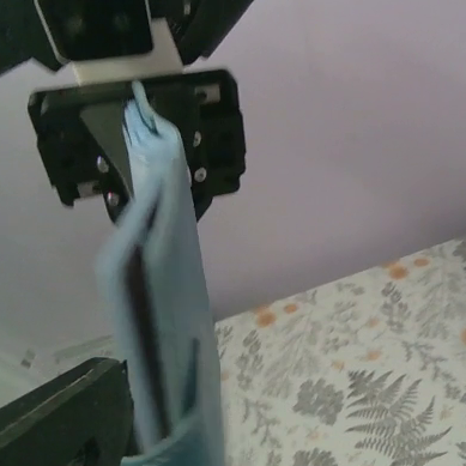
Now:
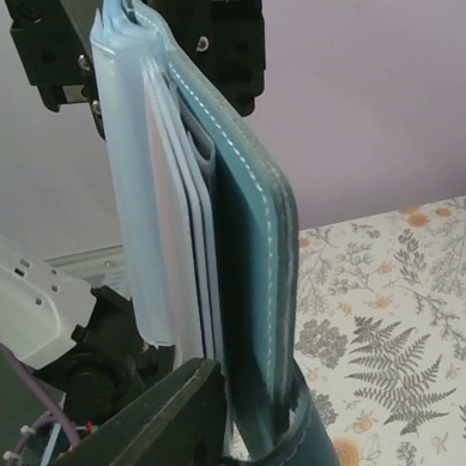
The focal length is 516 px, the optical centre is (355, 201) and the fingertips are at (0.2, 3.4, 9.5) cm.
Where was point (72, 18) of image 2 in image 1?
[93, 131]
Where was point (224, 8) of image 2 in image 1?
[209, 109]
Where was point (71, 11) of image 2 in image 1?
[91, 126]
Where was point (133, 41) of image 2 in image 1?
[158, 149]
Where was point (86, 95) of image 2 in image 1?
[98, 190]
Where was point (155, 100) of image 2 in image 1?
[163, 190]
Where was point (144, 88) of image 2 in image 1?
[164, 183]
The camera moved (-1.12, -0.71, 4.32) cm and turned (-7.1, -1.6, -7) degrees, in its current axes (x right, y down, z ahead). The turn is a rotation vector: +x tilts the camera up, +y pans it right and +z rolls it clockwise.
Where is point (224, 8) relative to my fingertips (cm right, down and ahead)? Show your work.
In image 1: (209, 109)
Lens distortion: small
With the camera's turn undone = (209, 109) rotated by (7.1, 1.6, 7) degrees = (236, 25)
Parallax in y = 25 - 8 = 17 px
Pixels from centre = 25 - 201 = -176 px
Depth = (focal length * move down - pixels from centre * move ahead) / parallax = (516 * (-0.71) - (-176) * 4.32) / 17 = (-366.36 - (-760.32)) / 17 = 393.96 / 17 = 23.2 cm
Right of the camera = (x - centre x) * depth / focal length = (224 - 355) * 23.2 / 516 = -5.9 cm
Down from the camera = (y - centre y) * depth / focal length = (8 - 201) * 23.2 / 516 = -8.7 cm
Offset = (right, down, depth) - fingertips = (-5.9, -8.7, 23.2) - (0.2, 3.4, 9.5) = (-6.1, -12.1, 13.7) cm
Is that point where the fingertips would close? no
